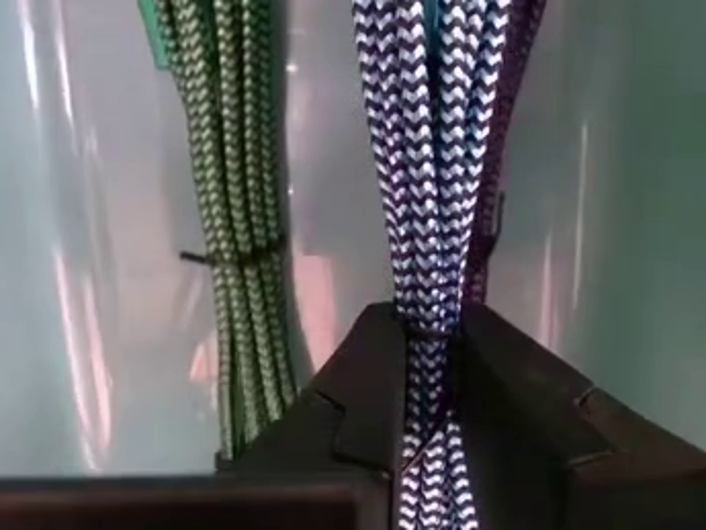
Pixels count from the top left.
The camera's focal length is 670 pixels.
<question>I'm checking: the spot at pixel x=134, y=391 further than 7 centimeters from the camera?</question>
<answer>yes</answer>
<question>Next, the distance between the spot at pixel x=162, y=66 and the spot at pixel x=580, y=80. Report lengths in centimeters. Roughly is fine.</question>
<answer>8 centimeters</answer>
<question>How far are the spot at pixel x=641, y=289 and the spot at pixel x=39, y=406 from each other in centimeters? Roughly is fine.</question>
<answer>13 centimeters</answer>
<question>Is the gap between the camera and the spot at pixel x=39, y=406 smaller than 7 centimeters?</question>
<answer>no</answer>
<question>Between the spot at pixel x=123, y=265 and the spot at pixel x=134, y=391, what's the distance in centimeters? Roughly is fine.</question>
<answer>3 centimeters</answer>
